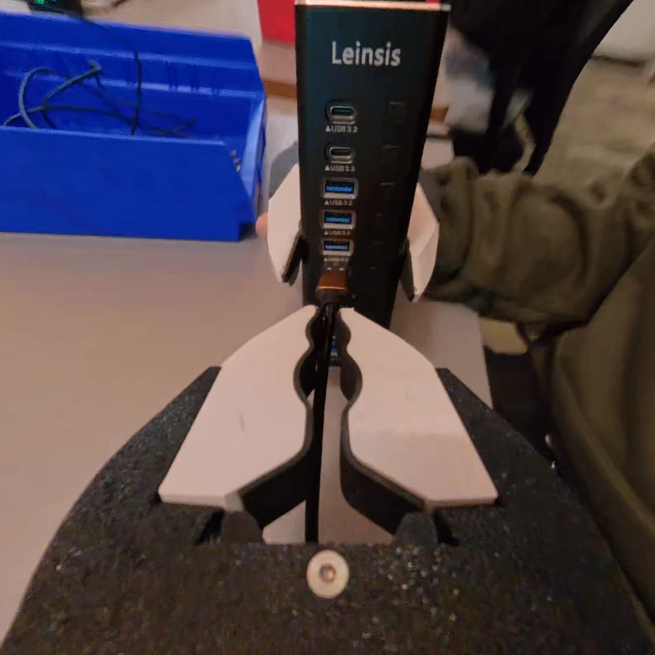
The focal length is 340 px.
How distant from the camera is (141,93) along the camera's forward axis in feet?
1.31

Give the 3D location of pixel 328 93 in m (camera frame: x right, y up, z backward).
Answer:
(0.001, 0.084, -0.126)

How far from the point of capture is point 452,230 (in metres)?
0.28

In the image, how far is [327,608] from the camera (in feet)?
0.14

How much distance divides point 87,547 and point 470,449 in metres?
0.07

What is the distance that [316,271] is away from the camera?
0.17 meters

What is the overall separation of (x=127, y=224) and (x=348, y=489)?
0.33 metres

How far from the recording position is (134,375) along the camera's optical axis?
0.25 m

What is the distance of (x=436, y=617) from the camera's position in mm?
43

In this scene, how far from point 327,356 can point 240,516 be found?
0.08m

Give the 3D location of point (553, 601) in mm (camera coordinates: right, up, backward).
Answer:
(31, -37, -45)

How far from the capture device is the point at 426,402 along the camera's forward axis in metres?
0.08

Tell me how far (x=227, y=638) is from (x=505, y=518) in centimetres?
4.7

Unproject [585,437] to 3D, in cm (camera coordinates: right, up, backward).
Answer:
(17.6, -7.5, -22.8)

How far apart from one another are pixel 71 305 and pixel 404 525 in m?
0.32

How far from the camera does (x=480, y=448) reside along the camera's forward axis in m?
0.07

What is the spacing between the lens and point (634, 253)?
287mm
